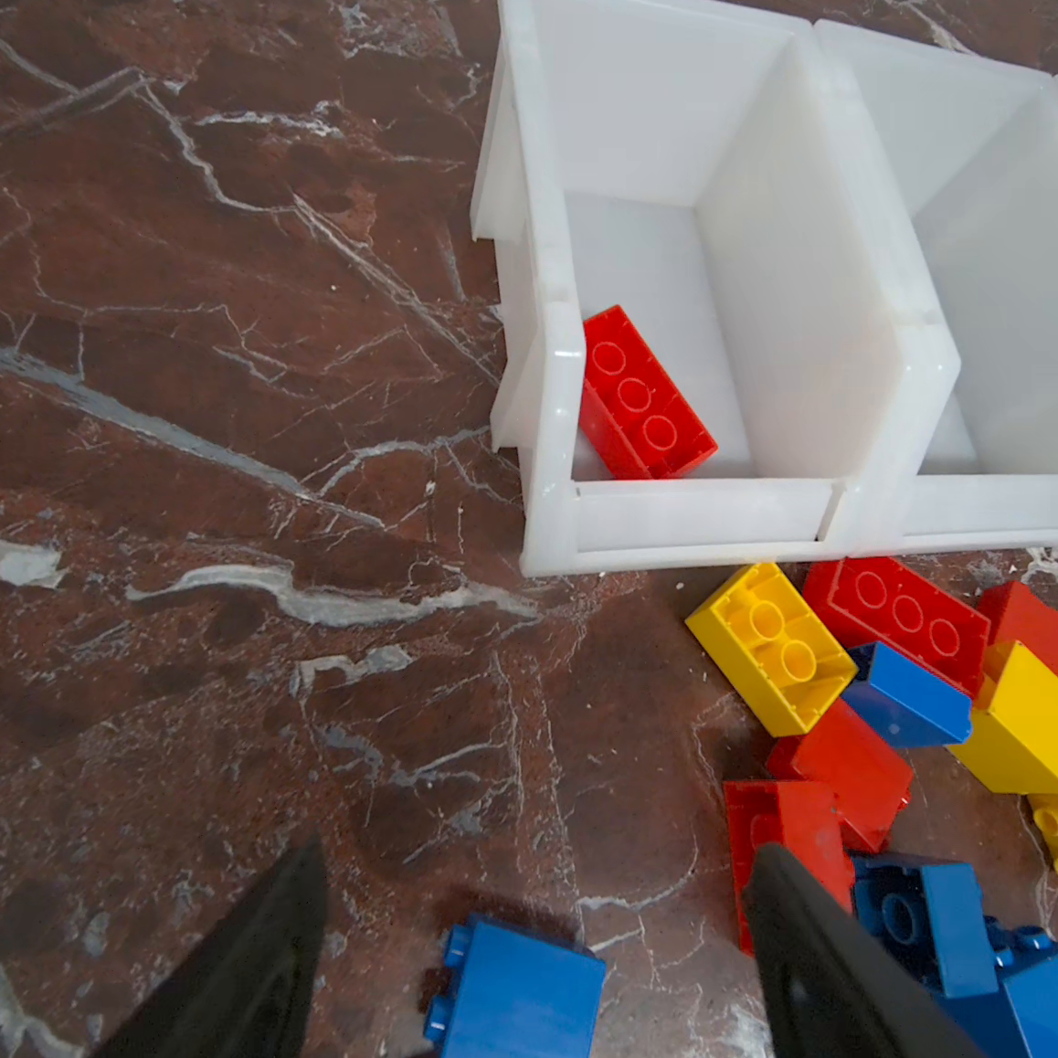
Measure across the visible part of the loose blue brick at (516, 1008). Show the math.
Physical span ≈ 4.2 cm
Edge pixels: (441, 989), (594, 1028)
Span in the image = √((594 − 441)² + (1028 − 989)²) = 158 px
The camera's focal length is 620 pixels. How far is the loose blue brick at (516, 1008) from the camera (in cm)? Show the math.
Depth = focal length × physical span ÷ span in the image = 620 × 4.2 ÷ 158 = 16.5 cm
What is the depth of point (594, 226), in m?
0.275
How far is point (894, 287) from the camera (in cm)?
19.5
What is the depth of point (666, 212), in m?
0.288
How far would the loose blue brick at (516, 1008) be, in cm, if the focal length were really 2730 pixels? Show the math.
Depth = focal length × physical span ÷ span in the image = 2730 × 4.2 ÷ 158 = 72.6 cm
